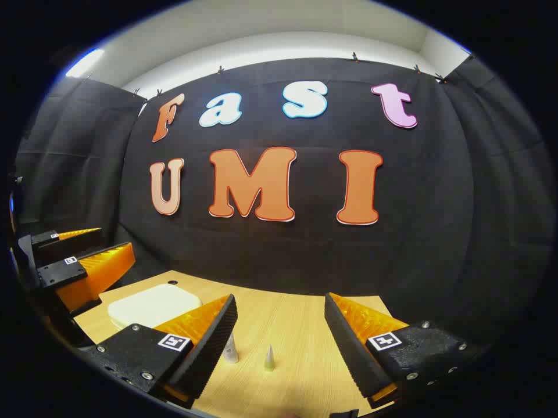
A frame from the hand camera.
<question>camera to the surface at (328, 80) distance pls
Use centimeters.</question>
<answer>58.3 centimeters.</answer>
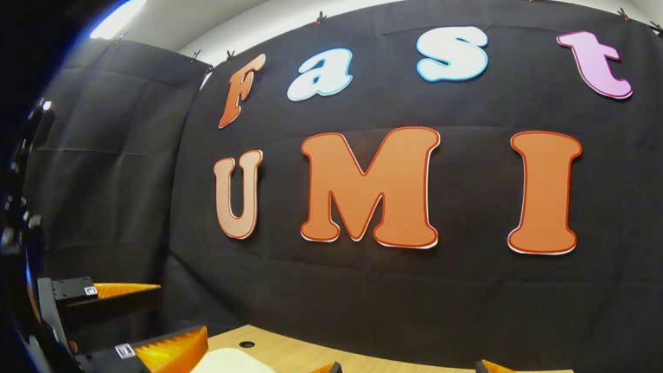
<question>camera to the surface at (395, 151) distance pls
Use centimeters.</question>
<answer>61.3 centimeters.</answer>
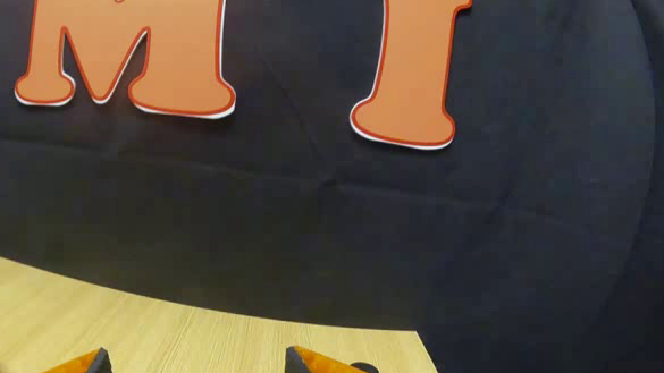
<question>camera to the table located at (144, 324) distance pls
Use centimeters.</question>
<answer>49.7 centimeters.</answer>
